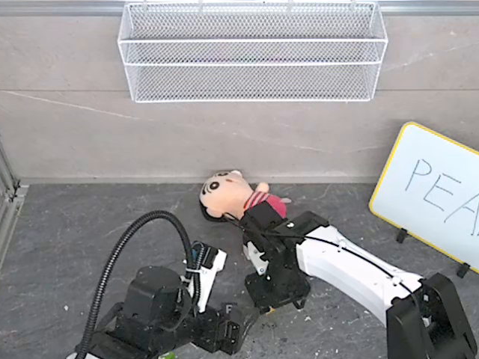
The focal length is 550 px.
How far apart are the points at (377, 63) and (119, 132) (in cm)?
56.0
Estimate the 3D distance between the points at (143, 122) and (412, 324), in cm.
75.4
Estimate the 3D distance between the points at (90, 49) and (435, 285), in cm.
75.6
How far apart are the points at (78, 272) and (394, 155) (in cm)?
66.8
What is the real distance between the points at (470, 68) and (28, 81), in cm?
86.2
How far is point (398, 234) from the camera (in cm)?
112.7
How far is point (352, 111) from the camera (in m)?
1.125
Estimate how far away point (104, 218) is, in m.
1.171
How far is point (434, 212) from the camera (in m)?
1.074
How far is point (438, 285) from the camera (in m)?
0.642
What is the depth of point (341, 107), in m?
1.117
